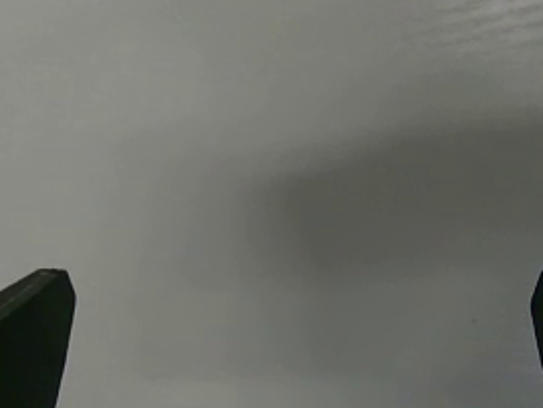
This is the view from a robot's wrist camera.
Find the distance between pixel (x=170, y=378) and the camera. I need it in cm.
26.6
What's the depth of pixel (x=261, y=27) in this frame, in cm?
22.1
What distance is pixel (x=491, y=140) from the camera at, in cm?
20.3
